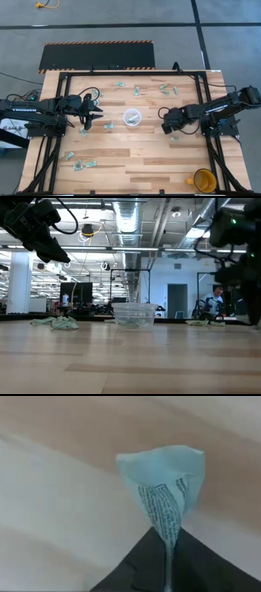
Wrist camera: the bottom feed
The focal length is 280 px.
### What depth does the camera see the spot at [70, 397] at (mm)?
about 114 millimetres

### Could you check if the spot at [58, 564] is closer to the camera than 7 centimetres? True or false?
false

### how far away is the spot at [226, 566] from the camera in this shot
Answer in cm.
about 7.0 centimetres

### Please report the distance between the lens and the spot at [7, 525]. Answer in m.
about 0.135 metres

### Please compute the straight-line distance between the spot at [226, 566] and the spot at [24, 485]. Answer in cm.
about 9.6 centimetres

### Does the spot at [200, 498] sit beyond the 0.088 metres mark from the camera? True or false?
true

